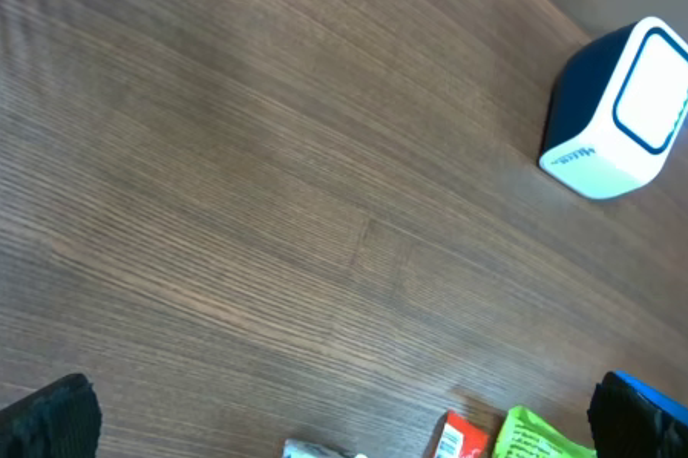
**Question:** If a pan meant to centre the white barcode label at (449,443) went the right way but far too far, which edge of the view would the white barcode label at (449,443) drift toward, left or right?
**Answer:** left

**Question:** If a left-to-right scan line sweeps across the photo, does it pass the gripper after or before the white barcode label at (449,443)?
**Answer:** before

